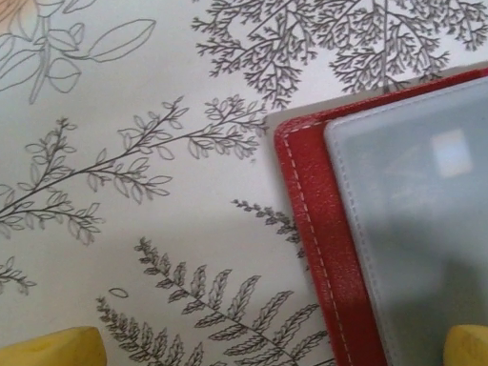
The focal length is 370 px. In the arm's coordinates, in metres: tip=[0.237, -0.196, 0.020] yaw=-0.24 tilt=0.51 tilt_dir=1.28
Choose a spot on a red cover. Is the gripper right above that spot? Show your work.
Red cover: pixel (320, 218)
Going straight down, the gripper lands at: (286, 332)
Offset right in the picture ~ 0.009 m
Offset up in the picture ~ 0.031 m
Picture right, in the arm's axes = (cos(yaw), sin(yaw)) = (cos(-0.24), sin(-0.24)) = (0.971, -0.238)
Picture up, in the arm's axes = (-sin(yaw), cos(yaw)) = (0.238, 0.971)
Move = offset right * picture right + offset up * picture up = 0.009 * (0.971, -0.238) + 0.031 * (0.238, 0.971) = (0.016, 0.028) m
Target = tip + move = (0.237, -0.196) + (0.016, 0.028) = (0.253, -0.168) m
Distance to move = sqrt(0.016**2 + 0.028**2) = 0.032 m
Lined up (within 0.02 m)? 0.032 >= 0.02, so no
